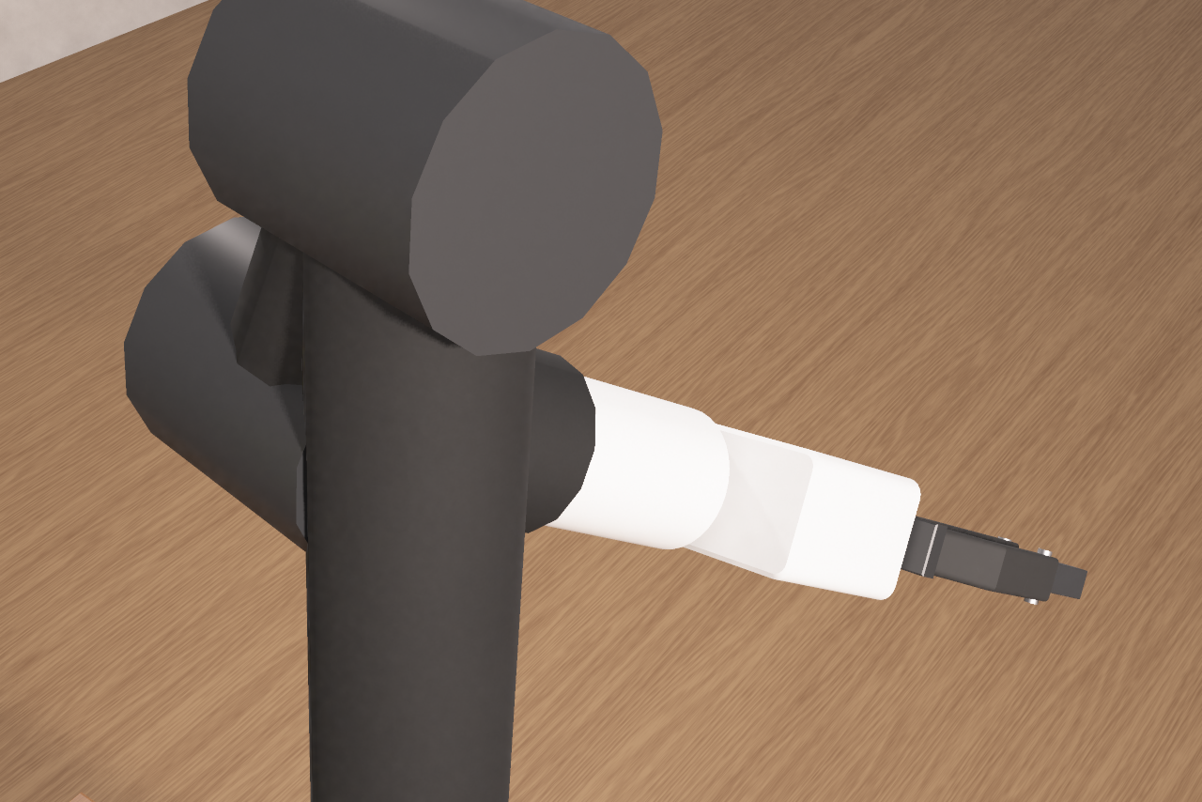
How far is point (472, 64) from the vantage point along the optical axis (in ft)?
0.950

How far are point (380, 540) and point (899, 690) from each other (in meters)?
1.596

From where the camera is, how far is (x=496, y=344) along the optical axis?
0.319 metres

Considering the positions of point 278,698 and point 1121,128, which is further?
point 1121,128

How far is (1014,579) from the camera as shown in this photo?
507 millimetres

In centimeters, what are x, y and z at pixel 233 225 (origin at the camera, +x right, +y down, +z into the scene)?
(-8.8, -4.2, 40.4)

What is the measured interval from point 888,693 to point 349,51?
1.655 metres

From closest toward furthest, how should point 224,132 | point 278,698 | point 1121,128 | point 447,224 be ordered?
point 447,224, point 224,132, point 278,698, point 1121,128

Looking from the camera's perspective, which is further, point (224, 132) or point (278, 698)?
point (278, 698)

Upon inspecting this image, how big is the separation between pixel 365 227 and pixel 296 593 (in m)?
1.802

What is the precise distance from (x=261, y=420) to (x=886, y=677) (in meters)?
1.602

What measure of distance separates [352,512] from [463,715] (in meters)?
0.059

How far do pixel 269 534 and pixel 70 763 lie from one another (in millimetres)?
394

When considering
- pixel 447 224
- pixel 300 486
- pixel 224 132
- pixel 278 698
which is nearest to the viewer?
pixel 447 224

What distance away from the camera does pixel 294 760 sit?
72.76 inches

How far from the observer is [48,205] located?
281.8cm

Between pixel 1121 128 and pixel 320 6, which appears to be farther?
pixel 1121 128

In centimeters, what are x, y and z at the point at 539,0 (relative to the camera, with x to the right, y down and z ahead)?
(-12.1, -78.5, 332.6)

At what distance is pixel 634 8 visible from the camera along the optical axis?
3.271 meters

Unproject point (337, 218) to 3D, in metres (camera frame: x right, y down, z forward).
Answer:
(-0.047, -0.033, 0.305)

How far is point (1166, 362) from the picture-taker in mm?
2305

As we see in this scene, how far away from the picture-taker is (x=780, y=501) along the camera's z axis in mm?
466

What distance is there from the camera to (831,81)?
299.3 centimetres
